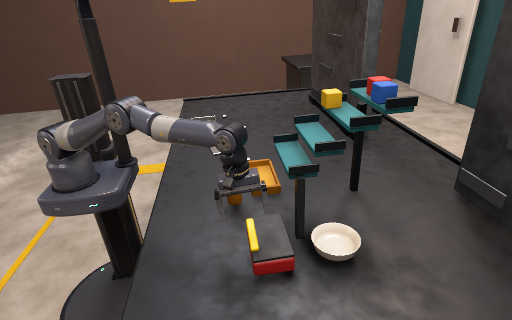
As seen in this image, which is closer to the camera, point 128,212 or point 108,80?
point 108,80

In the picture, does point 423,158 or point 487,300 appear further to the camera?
point 423,158

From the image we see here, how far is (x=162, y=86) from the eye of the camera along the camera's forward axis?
564.0 centimetres

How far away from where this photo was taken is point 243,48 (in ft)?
18.157

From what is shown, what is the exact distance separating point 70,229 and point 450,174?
2564 millimetres

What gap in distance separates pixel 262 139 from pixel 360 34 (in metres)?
0.671

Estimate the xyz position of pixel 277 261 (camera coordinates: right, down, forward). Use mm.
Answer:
(55, 260, 784)

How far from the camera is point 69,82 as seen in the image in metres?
1.156

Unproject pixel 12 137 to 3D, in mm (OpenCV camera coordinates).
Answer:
(-3477, -321, 4373)

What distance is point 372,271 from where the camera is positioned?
31.16 inches

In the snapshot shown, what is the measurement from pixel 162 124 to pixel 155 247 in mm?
376

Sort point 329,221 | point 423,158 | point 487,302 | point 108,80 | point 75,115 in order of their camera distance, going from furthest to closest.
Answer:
point 423,158 > point 75,115 > point 108,80 > point 329,221 > point 487,302

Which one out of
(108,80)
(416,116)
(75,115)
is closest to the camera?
(108,80)

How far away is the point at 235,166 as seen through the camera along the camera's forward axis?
76.7cm

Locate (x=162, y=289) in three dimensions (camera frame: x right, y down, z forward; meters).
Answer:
(-0.238, 0.329, 0.778)

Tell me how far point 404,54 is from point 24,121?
6.794m

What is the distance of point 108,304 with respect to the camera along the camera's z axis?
145.3cm

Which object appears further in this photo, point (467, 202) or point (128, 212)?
point (128, 212)

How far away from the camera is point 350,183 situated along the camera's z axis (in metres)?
1.126

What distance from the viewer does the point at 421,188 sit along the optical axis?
3.669 ft

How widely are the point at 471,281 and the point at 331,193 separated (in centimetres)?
48.3

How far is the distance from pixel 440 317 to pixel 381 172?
0.648 meters

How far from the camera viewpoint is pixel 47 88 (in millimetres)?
5399
